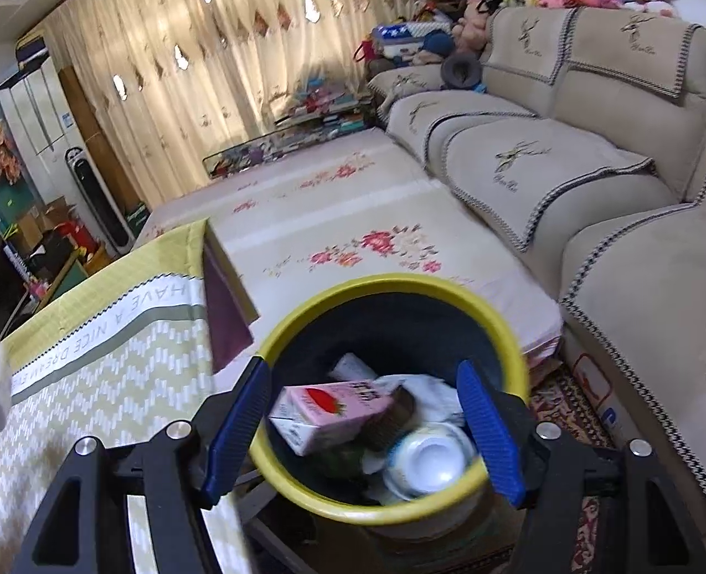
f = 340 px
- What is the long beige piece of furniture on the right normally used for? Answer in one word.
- Sitting
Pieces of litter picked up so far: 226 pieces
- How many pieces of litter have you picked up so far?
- I have picked up 226 pieces of litter so far.
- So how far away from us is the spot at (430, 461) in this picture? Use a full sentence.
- The spot at (430, 461) is at a depth of 28.4 centimetres.
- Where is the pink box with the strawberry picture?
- Inside the yellow-rimmed bin
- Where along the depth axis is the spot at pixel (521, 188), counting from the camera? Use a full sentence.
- The estimated depth of the spot at pixel (521, 188) from the camera is 83.8 centimetres.
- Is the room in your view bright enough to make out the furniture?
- Yes, the room is lit well enough to see the furniture clearly.
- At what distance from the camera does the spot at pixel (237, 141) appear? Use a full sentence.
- The spot at pixel (237, 141) appears at a camera distance of 261.6 centimetres.
